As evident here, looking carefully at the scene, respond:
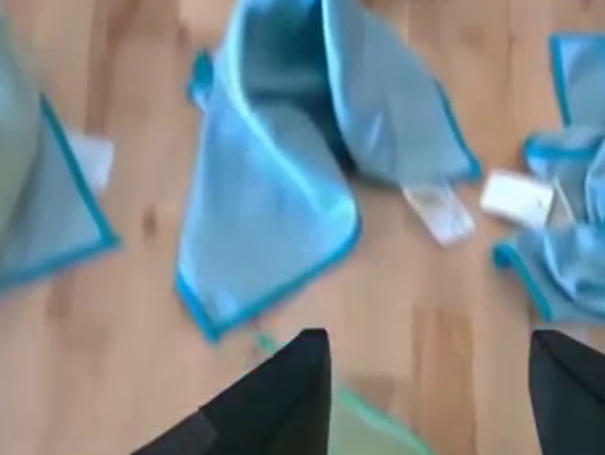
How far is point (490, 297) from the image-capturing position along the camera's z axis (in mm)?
432

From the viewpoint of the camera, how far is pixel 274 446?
69 mm

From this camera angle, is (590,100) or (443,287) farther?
(590,100)

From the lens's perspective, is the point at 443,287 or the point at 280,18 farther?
the point at 443,287

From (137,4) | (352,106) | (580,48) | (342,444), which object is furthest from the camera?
(580,48)

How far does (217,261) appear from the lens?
40.6cm

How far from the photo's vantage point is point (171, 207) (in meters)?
0.415

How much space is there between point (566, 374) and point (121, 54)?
419 mm

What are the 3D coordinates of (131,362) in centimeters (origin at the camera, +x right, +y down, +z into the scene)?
(-9.6, 7.7, 37.6)

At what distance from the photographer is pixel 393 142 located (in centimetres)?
45.4

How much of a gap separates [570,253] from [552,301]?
3.9 centimetres

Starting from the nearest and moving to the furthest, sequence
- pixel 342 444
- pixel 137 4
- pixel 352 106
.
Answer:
pixel 342 444 → pixel 352 106 → pixel 137 4

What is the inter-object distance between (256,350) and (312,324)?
0.125 feet

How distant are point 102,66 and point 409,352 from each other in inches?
10.85

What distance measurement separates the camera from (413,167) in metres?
0.457

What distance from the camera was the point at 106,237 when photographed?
400 millimetres

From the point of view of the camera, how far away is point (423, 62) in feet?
1.635

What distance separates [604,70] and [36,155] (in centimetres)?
44.4

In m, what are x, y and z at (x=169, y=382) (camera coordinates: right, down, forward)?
(-0.075, 0.089, 0.375)

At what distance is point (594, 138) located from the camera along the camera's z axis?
1.588 ft

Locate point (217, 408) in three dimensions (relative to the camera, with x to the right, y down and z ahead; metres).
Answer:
(-0.010, 0.021, 0.077)

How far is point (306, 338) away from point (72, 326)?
307 millimetres

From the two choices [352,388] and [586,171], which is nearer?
[352,388]
